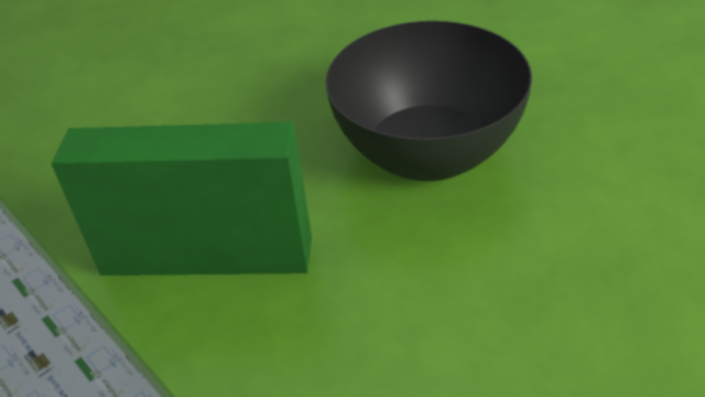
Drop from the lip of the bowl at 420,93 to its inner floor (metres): 0.067
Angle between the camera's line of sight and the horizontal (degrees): 43
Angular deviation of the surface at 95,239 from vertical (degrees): 0
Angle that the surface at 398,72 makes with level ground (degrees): 61
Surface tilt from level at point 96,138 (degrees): 0
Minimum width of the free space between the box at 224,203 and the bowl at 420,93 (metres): 0.059
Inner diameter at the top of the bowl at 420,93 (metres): 0.159
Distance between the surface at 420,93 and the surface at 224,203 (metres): 0.247
